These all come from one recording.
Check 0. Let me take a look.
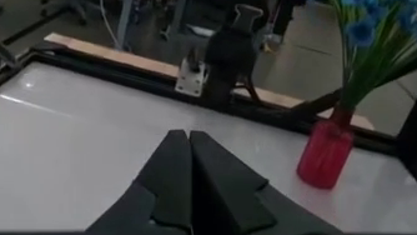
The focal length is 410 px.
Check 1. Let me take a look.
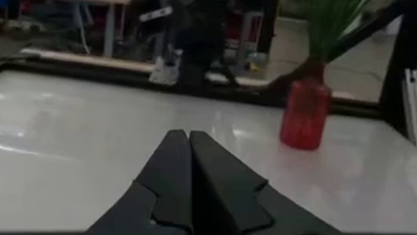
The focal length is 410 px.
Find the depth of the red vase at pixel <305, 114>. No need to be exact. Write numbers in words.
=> twenty-three inches
